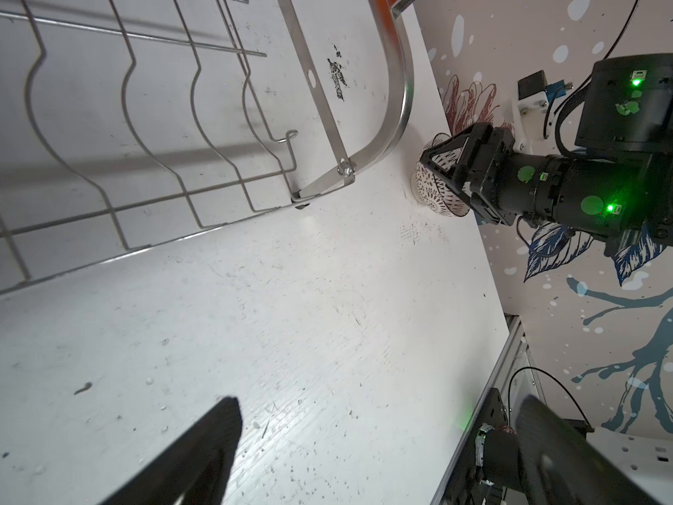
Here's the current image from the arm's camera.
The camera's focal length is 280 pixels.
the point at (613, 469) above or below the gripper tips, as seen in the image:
below
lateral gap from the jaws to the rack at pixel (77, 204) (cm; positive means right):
-17.0
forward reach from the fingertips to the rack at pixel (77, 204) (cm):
9.6
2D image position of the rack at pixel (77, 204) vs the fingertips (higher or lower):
higher
